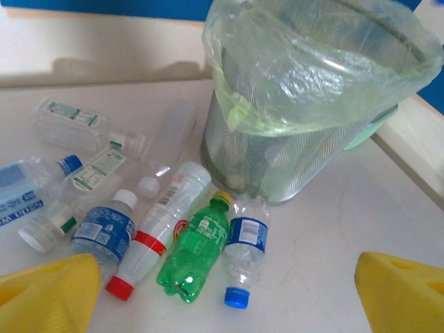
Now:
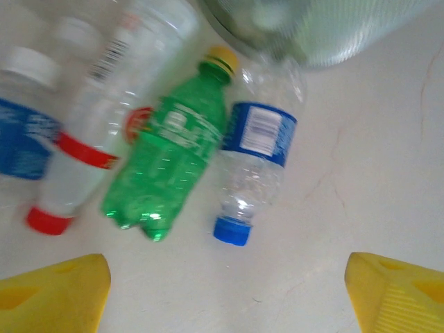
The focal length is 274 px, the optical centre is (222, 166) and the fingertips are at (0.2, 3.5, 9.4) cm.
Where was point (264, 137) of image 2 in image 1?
[251, 234]
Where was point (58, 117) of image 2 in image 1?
[136, 225]
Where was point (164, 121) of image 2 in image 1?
[197, 224]
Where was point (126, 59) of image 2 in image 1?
[177, 194]
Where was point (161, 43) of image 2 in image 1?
[194, 187]
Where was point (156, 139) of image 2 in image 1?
[194, 233]
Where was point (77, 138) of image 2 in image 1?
[149, 233]
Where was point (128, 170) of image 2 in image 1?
[176, 253]
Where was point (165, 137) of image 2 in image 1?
[199, 232]
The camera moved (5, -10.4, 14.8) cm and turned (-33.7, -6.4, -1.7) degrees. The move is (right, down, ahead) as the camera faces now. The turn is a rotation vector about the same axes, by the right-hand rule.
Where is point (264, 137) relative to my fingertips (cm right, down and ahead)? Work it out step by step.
In image 1: (251, 234)
Lens distortion: small
With the camera's turn undone = (251, 234) rotated by (33.7, 6.4, 1.7) degrees = (285, 69)
Shift in y = 69 - 137 = -68 px
Pixels from centre = 69 - 166 = -97 px
Depth = (focal length * move down - pixels from centre * move ahead) / shift = (274 * (-10.4) - (-97) * 14.8) / (-68) = (-2849.6 - (-1435.6)) / (-68) = -1414 / (-68) = 20.8 cm
Right of the camera = (x - centre x) * depth / focal length = (264 - 222) * 20.8 / 274 = 3.2 cm
Down from the camera = (y - centre y) * depth / focal length = (137 - 166) * 20.8 / 274 = -2.2 cm
From the fingertips = (right, down, depth) - fingertips = (3.2, -2.2, 20.8) - (0.2, 3.5, 9.4) = (3.0, -5.7, 11.4) cm
If I closed now, would that point be between the fingertips? no
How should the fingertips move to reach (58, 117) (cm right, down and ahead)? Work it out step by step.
In image 1: (136, 225)
Lens distortion: small
With the camera's turn undone = (136, 225) rotated by (33.7, 6.4, 1.7) degrees = (167, 56)
Shift in x = 167 - 58 = 109 px
Pixels from centre = 167 - 222 = -55 px
Depth = (focal length * move right - pixels from centre * move ahead) / shift = (274 * 5 - (-55) * 14.8) / 109 = (1370 - (-814)) / 109 = 2184 / 109 = 20.0 cm
Right of the camera = (x - centre x) * depth / focal length = (58 - 222) * 20.0 / 274 = -12.0 cm
Down from the camera = (y - centre y) * depth / focal length = (117 - 166) * 20.0 / 274 = -3.6 cm
From the fingertips = (right, down, depth) - fingertips = (-12.0, -3.6, 20.0) - (0.2, 3.5, 9.4) = (-12.2, -7.1, 10.6) cm
If I closed now, would that point be between the fingertips? no
